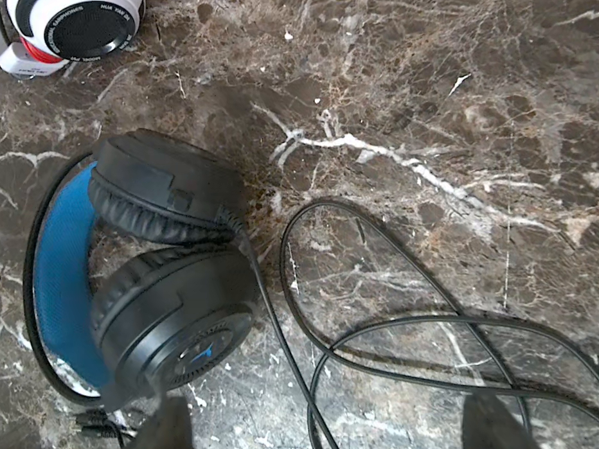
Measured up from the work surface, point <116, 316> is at 9.9 centimetres.
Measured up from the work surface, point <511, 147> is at 0.0 centimetres.
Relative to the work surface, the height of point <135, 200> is 9.7 centimetres.
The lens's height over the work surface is 29.1 centimetres.
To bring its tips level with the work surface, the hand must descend 19.7 centimetres.
